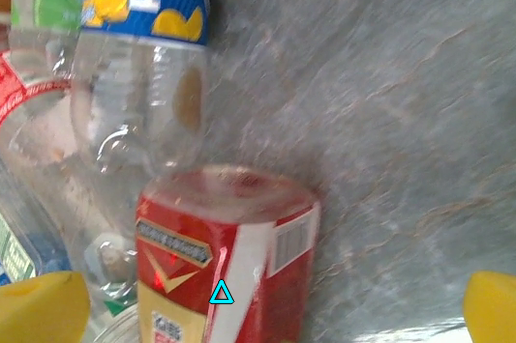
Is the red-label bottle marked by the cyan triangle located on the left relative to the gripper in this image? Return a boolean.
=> True
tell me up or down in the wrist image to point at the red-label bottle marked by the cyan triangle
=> Looks like down.
